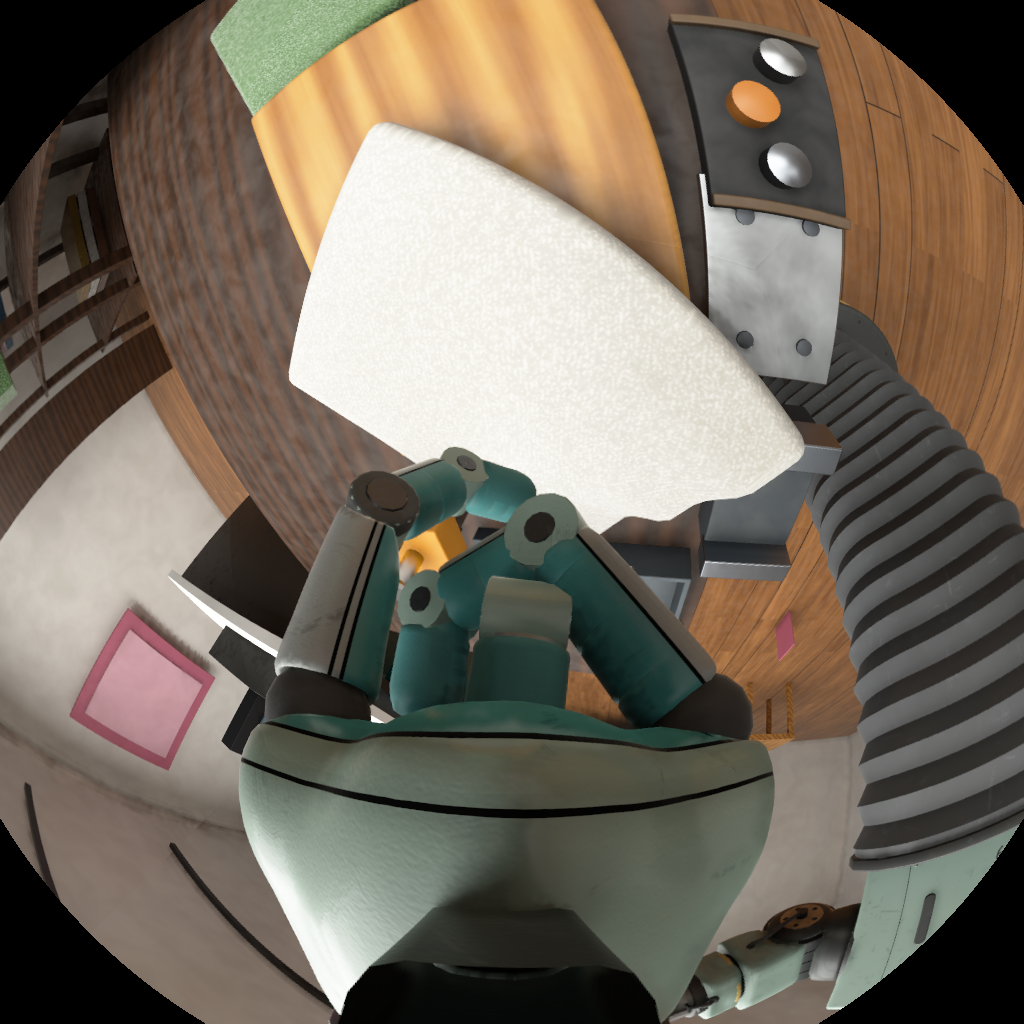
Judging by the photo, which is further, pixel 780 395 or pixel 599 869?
pixel 780 395

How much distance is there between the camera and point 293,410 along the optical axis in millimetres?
485

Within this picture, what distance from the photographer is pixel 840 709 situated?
7.601 ft

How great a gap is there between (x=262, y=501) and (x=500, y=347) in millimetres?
807

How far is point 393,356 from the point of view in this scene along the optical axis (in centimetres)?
23.5

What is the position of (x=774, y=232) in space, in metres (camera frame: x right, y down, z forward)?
(0.207, -0.221, 0.167)

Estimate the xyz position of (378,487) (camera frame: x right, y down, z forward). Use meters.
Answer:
(-0.031, -0.006, 0.080)

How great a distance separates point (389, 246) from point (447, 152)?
2.84 inches

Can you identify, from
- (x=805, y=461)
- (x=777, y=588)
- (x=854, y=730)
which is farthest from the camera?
(x=854, y=730)

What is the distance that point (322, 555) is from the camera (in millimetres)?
65

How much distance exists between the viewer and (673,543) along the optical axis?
0.449 meters

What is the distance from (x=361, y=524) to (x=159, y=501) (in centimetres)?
408.9

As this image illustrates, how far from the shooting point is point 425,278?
0.624 feet

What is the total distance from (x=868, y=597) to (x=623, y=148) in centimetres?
50.1

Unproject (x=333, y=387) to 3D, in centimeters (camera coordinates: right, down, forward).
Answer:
(-15.0, -10.5, 26.4)

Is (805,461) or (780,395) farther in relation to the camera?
(780,395)

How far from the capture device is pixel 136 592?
79.98 inches

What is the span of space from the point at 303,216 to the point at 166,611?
4162 millimetres

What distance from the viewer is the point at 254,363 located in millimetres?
436

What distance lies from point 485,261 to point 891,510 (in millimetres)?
532

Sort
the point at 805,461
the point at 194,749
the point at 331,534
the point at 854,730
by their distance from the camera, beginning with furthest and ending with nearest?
the point at 854,730 > the point at 194,749 > the point at 805,461 > the point at 331,534

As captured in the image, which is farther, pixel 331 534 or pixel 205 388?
pixel 205 388

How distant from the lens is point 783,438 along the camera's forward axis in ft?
0.574
